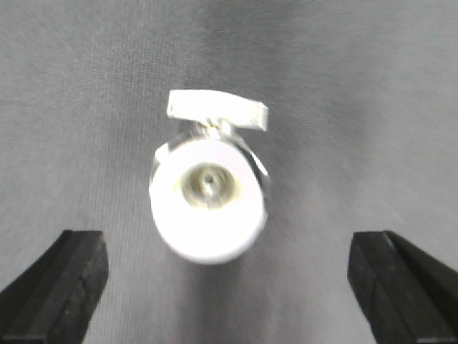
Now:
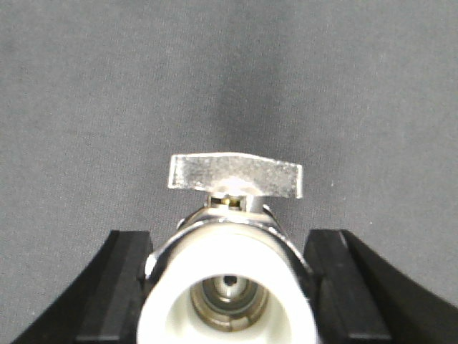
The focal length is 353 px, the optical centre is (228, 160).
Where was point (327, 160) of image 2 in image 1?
[342, 126]
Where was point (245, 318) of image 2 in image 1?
moved
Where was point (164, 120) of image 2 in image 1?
[108, 73]
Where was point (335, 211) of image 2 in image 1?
[351, 197]
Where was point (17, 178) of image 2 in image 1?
out of view
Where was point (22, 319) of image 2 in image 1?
out of view
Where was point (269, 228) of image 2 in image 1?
on the gripper
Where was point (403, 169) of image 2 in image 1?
[448, 136]
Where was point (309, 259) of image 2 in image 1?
on the gripper
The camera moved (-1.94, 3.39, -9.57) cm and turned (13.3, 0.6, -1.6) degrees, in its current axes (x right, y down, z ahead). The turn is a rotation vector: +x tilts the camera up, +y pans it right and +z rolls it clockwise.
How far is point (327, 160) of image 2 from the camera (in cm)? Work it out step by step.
Same point in image 1: (342, 126)
Lens distortion: small
Corrected for the turn = (342, 126) rotated by (-13.3, -0.6, 1.6) degrees = (338, 211)
Parallax in y = 211 - 160 = 51 px
Pixels from centre = 211 - 160 = 51 px
Depth = (focal length × move down - pixels from centre × move ahead) / parallax = (353 × 3.39 - 51 × (-9.57)) / 51 = (1196.67 - (-488.07)) / 51 = 1684.74 / 51 = 33.0 cm
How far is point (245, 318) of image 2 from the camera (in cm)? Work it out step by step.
Same point in image 1: it moved, so can't triangulate
Depth by eye ≈ 11.7 cm
